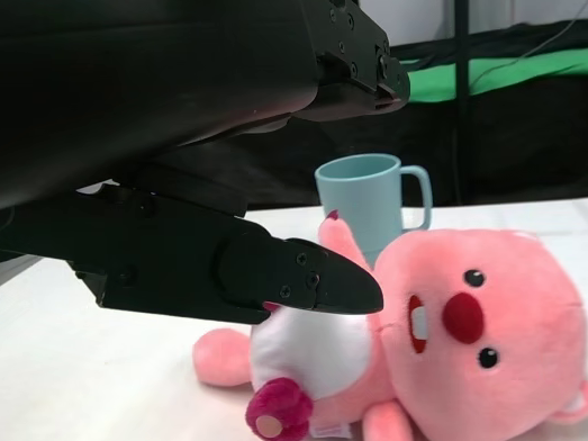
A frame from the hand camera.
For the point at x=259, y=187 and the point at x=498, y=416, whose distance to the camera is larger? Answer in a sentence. It would be the point at x=259, y=187.
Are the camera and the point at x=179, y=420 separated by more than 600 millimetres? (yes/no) no
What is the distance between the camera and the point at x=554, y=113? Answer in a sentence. Its depth is about 769 millimetres.
